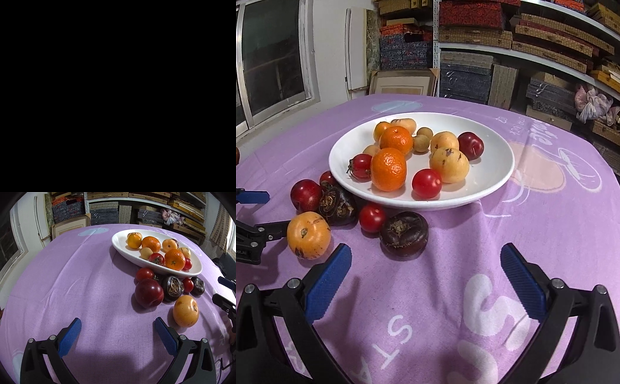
### What's the camera depth reading for the orange persimmon @ (185, 310)? Answer in inches. Number only.
3.5

### Estimate how far from the lens the surface at (145, 299) is. Answer in inches. Number only.
4.2

### In this picture, how far from the camera is the surface at (93, 312)? Answer in inches. Number only.
4.9

### Give the depth of the surface at (100, 216) relative to the camera. Answer in inches. Number only.
36.2

### distance camera the surface at (157, 347)
Answer in inches. Number only.
3.7

### The surface at (121, 240) is how far from the camera? Answer in inches. Number only.
9.3

### What's the z-distance of the surface at (141, 261) from the camera? Answer in inches. Number only.
5.4

### What is the true 3D distance from the surface at (111, 234) to the orange persimmon @ (185, 310)? Answer in inches. Number only.
14.8

